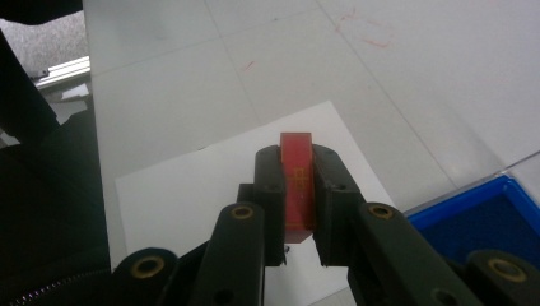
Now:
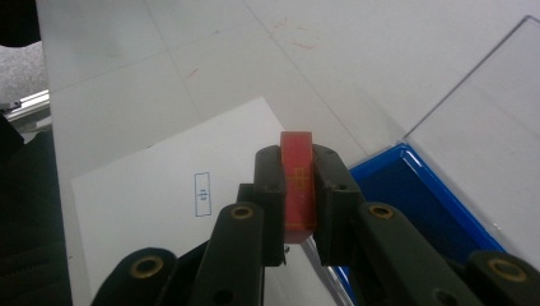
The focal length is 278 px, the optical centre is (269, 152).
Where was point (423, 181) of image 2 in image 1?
[533, 227]
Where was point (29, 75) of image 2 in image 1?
[58, 44]
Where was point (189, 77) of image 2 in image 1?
[245, 70]
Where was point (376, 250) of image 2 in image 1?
on the gripper
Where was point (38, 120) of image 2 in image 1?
[65, 91]
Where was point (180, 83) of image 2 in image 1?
[235, 77]
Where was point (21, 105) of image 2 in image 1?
[48, 74]
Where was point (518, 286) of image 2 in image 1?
on the gripper
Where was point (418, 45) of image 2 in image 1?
[512, 52]
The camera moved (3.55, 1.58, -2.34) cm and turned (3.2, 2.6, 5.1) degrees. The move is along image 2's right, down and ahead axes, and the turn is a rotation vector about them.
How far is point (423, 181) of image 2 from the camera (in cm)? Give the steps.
Match in image 1: (533, 227)
Lens distortion: small
Corrected for the turn = (533, 227) rotated by (-3.2, -2.6, -5.1) degrees = (519, 218)
Disparity in x = 519 − 423 = 96 px
Pixels from centre = 519 − 269 = 250 px
Depth = (focal length × move right − pixels from centre × move ahead) ÷ disparity = (278 × 3.55 − 250 × (-2.34)) ÷ 96 = (986.9 − (-585)) ÷ 96 = 1571.9 ÷ 96 = 16.4 cm
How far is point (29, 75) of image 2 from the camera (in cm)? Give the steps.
Match in image 1: (58, 44)
Lens distortion: small
Corrected for the turn = (58, 44) rotated by (-3.2, -2.6, -5.1) degrees = (33, 78)
Disparity in x = 33 − 29 = 4 px, too small to triangulate
Depth by eye ≈ 113.8 cm
